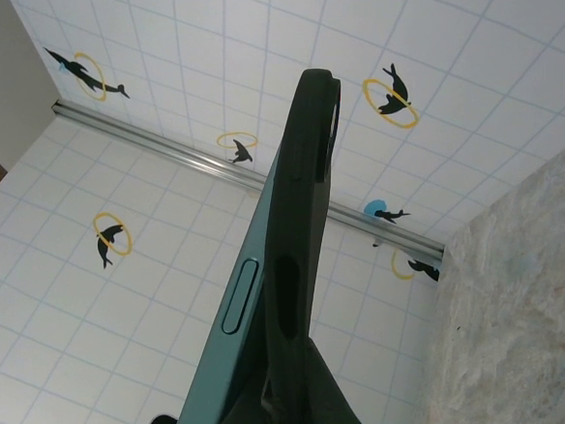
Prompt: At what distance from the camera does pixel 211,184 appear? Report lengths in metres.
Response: 0.876 metres

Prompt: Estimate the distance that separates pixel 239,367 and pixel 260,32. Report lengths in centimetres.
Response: 56.4 centimetres

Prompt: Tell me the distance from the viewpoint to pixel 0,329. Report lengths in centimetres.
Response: 68.8 centimetres

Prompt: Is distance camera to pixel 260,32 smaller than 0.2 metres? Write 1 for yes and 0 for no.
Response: 0

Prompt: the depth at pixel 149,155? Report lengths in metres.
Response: 0.889 metres

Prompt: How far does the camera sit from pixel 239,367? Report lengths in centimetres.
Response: 7.4 centimetres

